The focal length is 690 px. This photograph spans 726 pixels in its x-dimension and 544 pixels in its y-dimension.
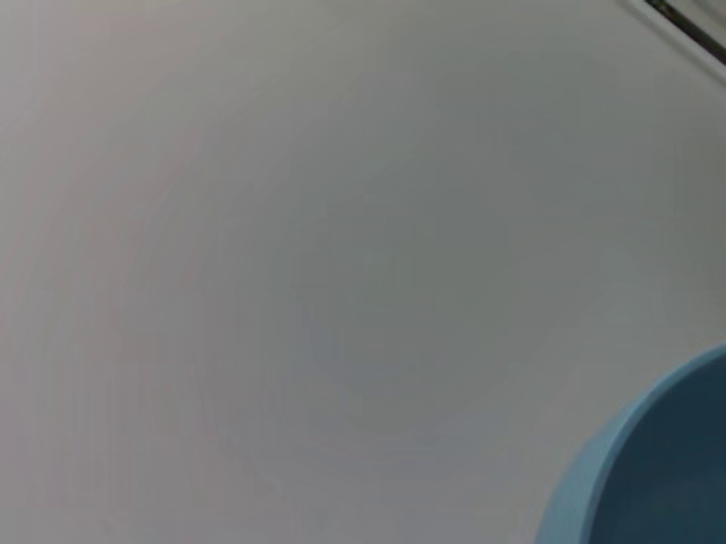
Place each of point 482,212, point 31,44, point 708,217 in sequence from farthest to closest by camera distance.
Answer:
point 708,217, point 482,212, point 31,44

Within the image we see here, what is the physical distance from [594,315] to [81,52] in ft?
1.49

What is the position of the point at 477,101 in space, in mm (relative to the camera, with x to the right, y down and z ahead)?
(123, -176, 701)

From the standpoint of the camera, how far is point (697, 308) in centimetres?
67.6

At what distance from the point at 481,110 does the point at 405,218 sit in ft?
0.68

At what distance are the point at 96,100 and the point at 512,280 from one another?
34.3cm

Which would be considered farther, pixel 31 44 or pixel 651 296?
pixel 651 296

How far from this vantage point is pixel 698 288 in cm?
69.9

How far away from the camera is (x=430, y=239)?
55.3cm

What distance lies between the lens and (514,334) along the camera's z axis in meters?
0.54

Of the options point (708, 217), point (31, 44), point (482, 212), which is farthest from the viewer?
point (708, 217)

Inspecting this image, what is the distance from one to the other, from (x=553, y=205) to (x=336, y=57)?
0.808ft

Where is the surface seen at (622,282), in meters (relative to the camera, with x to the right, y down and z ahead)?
(0.246, 0.007, 0.642)

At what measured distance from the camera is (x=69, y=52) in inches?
19.18

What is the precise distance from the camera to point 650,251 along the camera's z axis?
0.70 m

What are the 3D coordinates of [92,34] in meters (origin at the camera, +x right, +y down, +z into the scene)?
(-0.186, -0.171, 0.495)

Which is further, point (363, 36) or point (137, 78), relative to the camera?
point (363, 36)

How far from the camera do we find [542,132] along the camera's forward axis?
0.73 metres

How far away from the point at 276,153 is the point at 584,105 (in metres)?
0.45

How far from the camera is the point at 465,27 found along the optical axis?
2.550 feet

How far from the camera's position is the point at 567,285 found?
0.60m

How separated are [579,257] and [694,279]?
15.8 cm
